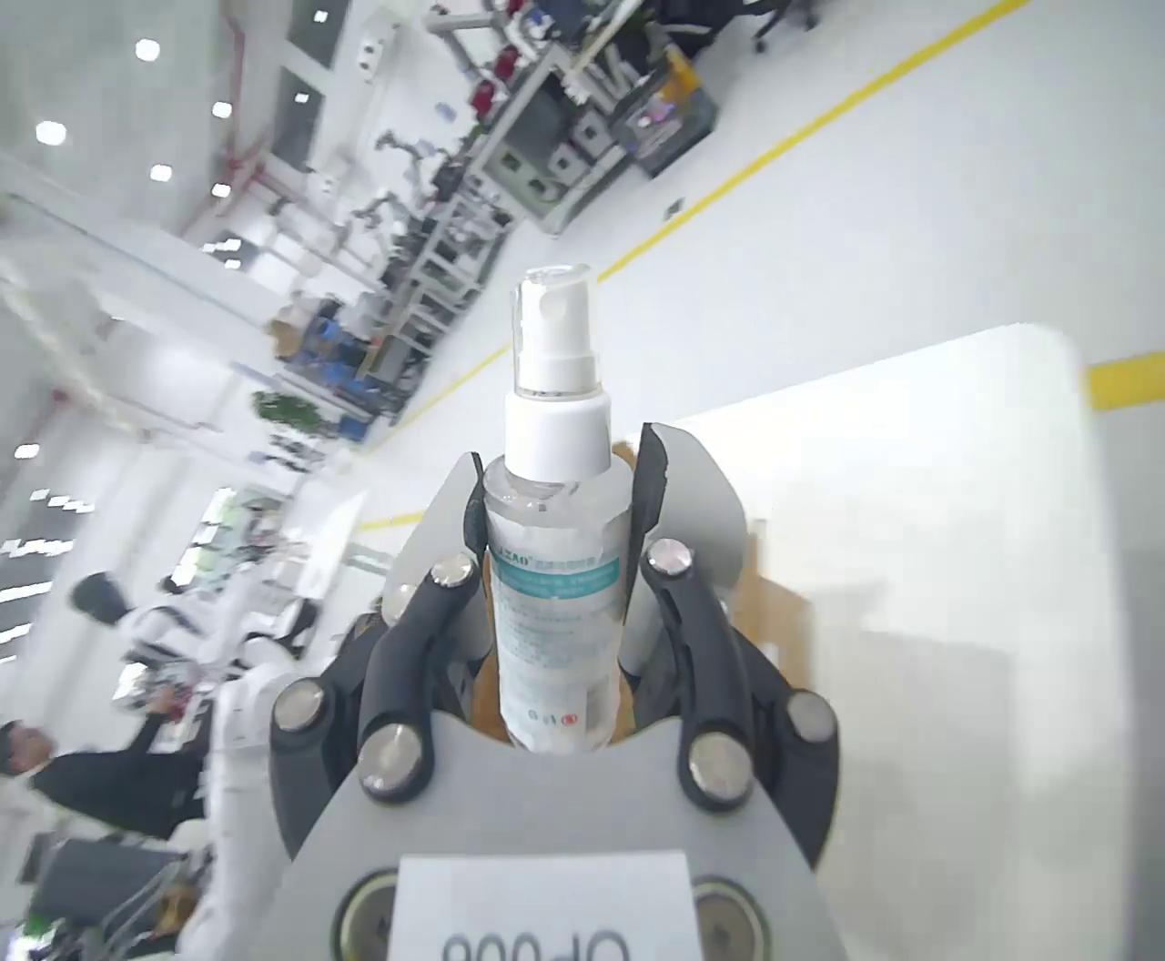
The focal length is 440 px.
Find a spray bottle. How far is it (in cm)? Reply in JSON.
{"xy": [556, 495], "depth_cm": 10.7}
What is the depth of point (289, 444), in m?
6.300
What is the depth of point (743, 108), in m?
2.207
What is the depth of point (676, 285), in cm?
214.5
